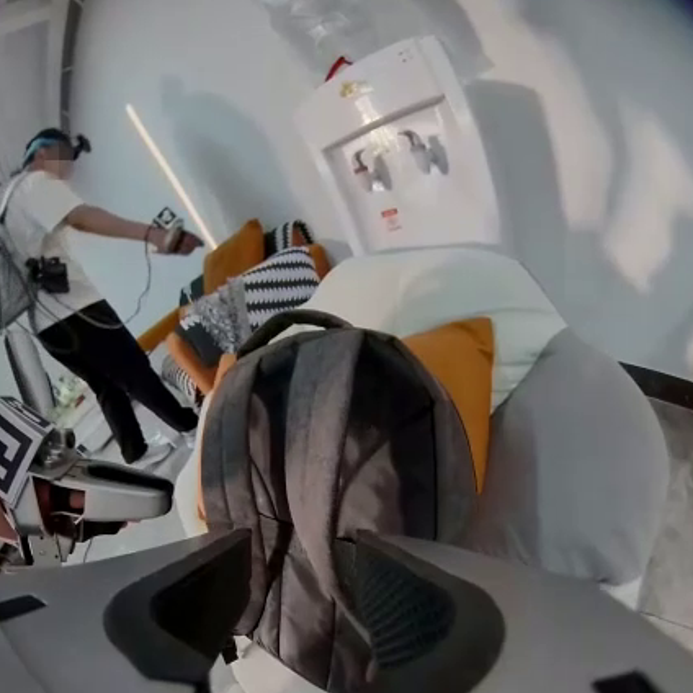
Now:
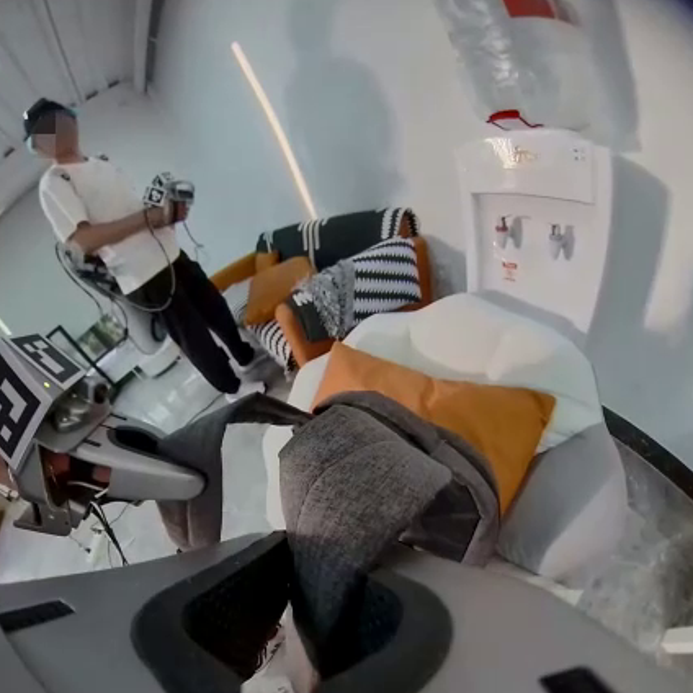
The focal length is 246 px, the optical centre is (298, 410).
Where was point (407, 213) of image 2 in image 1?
[297, 223]
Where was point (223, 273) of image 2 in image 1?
[149, 334]
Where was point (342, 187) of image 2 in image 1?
[236, 219]
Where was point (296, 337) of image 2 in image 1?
[193, 366]
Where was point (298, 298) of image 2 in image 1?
[185, 322]
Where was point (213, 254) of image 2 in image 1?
[141, 318]
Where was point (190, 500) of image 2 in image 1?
moved
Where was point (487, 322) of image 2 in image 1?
[378, 273]
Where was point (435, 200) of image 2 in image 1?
[318, 200]
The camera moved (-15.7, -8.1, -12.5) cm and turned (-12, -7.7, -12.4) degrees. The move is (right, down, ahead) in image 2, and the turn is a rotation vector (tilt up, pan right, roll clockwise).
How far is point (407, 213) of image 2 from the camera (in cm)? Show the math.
Match in image 1: (297, 223)
Lens distortion: too large to triangulate
Depth by eye ~ 75.6 cm
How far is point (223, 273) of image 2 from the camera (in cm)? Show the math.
Match in image 1: (149, 334)
Lens distortion: too large to triangulate
Depth by eye ~ 191.2 cm
